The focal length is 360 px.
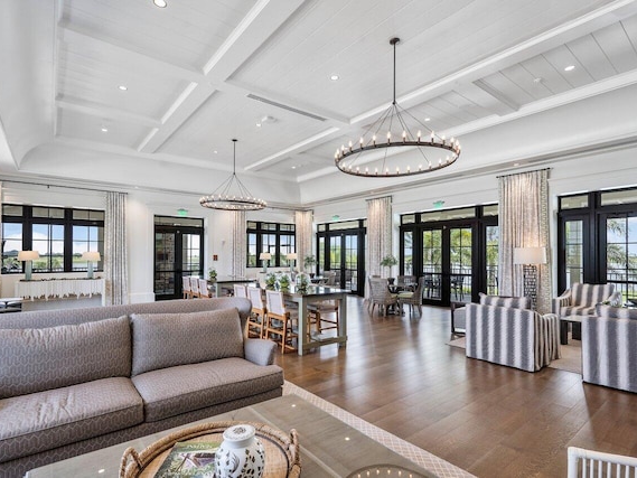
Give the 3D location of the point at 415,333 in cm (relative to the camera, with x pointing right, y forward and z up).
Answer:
(181, 680, -176)

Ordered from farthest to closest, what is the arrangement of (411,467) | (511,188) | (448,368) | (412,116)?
(511,188), (412,116), (448,368), (411,467)

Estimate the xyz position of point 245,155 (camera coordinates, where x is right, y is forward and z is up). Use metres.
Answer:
(-1.97, 9.63, 2.26)

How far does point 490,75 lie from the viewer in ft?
17.6

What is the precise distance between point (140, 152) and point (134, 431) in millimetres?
8485

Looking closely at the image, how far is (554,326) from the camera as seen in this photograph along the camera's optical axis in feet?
16.8

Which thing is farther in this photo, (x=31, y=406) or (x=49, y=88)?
(x=49, y=88)

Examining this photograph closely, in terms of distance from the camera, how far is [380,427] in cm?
313

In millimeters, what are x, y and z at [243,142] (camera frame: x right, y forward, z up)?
(-1803, 8561, 2304)

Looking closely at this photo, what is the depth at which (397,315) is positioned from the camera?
28.3ft

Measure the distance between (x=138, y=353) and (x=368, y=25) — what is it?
4136mm

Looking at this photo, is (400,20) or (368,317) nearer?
(400,20)

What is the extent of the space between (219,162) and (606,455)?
10.5m

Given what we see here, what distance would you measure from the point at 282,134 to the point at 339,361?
5.06 metres

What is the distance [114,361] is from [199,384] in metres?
0.76

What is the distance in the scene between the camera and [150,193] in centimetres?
1039

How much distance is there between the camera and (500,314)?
16.1ft

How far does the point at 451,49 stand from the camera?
4566 mm

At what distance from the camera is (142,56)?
456 cm

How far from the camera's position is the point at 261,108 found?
6403mm

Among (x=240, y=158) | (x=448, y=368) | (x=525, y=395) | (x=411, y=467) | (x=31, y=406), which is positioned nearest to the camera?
(x=411, y=467)

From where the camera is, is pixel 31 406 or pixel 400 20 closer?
pixel 31 406

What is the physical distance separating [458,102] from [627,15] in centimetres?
260
